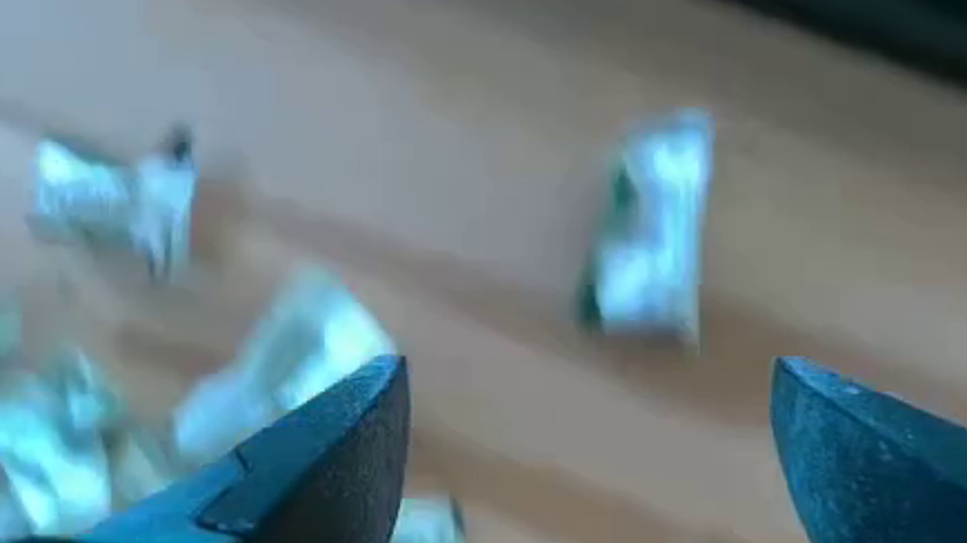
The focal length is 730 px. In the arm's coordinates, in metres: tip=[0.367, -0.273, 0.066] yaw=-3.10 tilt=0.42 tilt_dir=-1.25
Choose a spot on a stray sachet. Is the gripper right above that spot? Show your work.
Stray sachet: pixel (641, 281)
Where the gripper would land: (608, 348)
Error right in the image ~ 0.008 m
Error up in the image ~ 0.017 m
Image right, in the arm's axes = (cos(yaw), sin(yaw)) = (cos(-3.10), sin(-3.10)) = (-0.999, -0.042)
Image up, in the arm's axes = (-sin(yaw), cos(yaw)) = (0.042, -0.999)
Move = error right * image right + error up * image up = 0.008 * (-0.999, -0.042) + 0.017 * (0.042, -0.999) = (-0.007, -0.017) m
Goal = tip + move = (0.367, -0.273) + (-0.007, -0.017) = (0.360, -0.290) m
Length of the move = sqrt((-0.007)**2 + (-0.017)**2) = 0.018 m
Lined up (within 0.02 m)? 0.018 < 0.02, so yes
